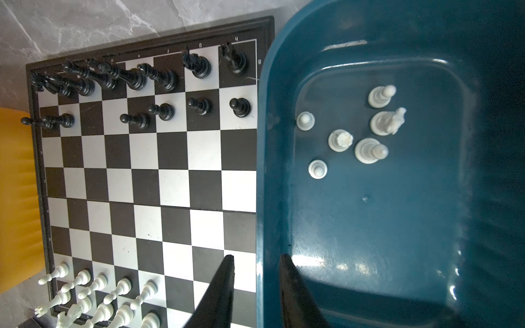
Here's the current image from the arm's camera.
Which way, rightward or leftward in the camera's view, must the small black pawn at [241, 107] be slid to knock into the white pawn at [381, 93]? rightward
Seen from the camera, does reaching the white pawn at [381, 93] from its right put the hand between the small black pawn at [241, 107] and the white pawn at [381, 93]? no
